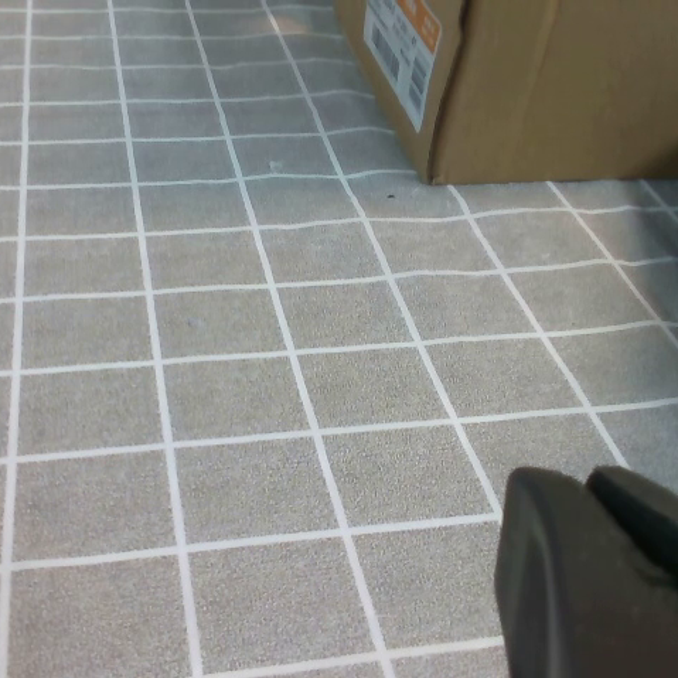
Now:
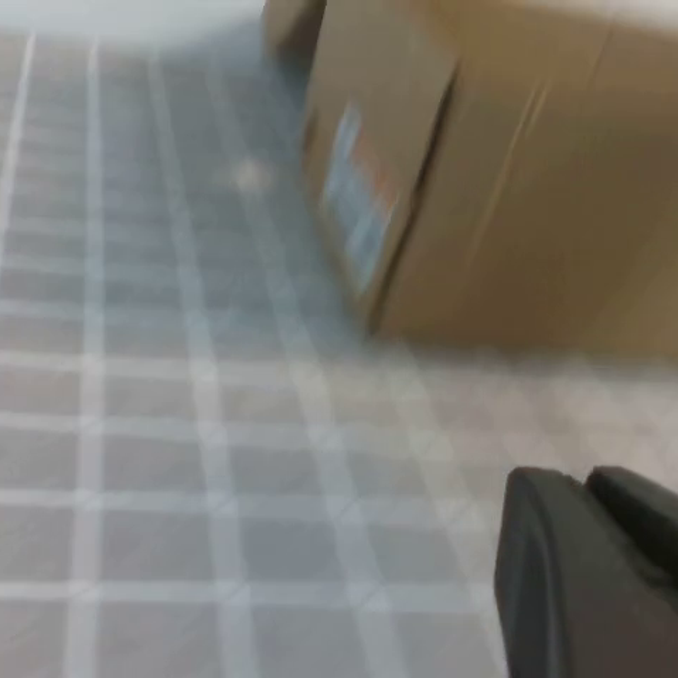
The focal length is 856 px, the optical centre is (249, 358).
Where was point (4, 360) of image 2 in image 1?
[52, 241]
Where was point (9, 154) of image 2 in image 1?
[27, 33]
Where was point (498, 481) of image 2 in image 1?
[576, 310]
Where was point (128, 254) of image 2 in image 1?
[163, 121]
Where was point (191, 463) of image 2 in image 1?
[254, 324]
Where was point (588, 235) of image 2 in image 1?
[657, 35]
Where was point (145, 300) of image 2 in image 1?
[186, 167]
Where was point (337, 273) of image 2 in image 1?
[385, 116]
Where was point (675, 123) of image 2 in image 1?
out of view
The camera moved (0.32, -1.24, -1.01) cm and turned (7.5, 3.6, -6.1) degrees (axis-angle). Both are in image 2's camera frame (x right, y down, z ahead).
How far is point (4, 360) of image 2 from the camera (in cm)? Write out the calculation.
Same point in image 1: (52, 241)
Lens distortion: small
With the camera's turn undone = (52, 241) rotated by (-7.5, -3.6, 6.1) degrees = (5, 329)
Shift in y = 329 - 360 = -31 px
Pixels from centre = 329 - 358 = -29 px
Depth = (focal length * move down - pixels from centre * move ahead) / shift = (856 * (-1.24) - (-29) * (-1.01)) / (-31) = (-1061.44 - 29.29) / (-31) = -1090.73 / (-31) = 35.2 cm
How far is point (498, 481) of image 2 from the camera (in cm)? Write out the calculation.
Same point in image 1: (576, 310)
Lens distortion: small
With the camera's turn undone = (576, 310) rotated by (-7.5, -3.6, 6.1) degrees = (514, 454)
Shift in y = 454 - 481 = -27 px
Pixels from centre = 454 - 358 = 96 px
Depth = (focal length * move down - pixels from centre * move ahead) / shift = (856 * (-1.24) - 96 * (-1.01)) / (-27) = (-1061.44 - (-96.96)) / (-27) = -964.48 / (-27) = 35.7 cm
